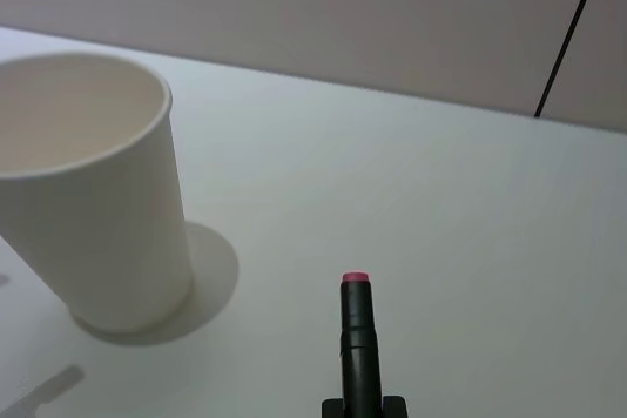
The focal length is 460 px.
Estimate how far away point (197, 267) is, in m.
0.27
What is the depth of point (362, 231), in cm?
29.9
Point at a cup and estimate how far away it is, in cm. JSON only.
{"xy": [79, 183], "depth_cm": 15.5}
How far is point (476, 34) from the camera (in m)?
0.36
